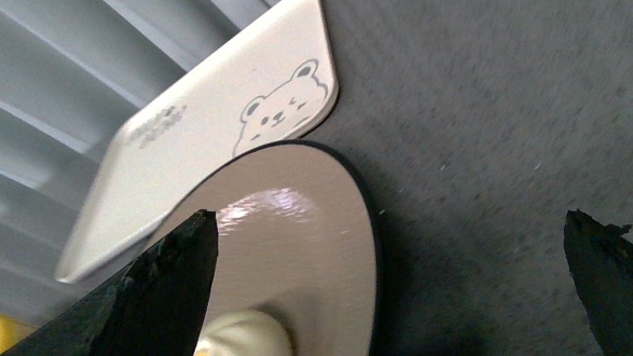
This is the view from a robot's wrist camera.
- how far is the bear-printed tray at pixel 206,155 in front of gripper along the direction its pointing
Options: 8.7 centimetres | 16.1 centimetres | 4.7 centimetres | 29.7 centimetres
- 29.7 centimetres
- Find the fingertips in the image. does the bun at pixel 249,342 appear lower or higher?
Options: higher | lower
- lower
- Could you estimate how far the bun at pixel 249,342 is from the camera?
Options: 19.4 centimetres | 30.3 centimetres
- 19.4 centimetres
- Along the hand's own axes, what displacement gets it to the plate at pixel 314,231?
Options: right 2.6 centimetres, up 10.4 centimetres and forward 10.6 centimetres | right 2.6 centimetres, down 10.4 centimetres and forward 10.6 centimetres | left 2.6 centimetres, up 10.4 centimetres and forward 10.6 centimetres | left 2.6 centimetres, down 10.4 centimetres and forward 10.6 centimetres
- left 2.6 centimetres, down 10.4 centimetres and forward 10.6 centimetres
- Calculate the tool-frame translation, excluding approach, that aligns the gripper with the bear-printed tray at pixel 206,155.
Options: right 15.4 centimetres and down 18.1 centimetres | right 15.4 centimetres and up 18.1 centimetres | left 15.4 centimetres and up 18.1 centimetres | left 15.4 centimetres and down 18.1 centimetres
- left 15.4 centimetres and down 18.1 centimetres
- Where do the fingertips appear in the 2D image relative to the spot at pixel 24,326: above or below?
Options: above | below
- above
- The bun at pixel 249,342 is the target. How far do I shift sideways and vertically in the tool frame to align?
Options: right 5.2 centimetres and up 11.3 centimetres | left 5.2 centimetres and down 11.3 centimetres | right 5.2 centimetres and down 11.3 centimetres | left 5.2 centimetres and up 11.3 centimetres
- left 5.2 centimetres and down 11.3 centimetres
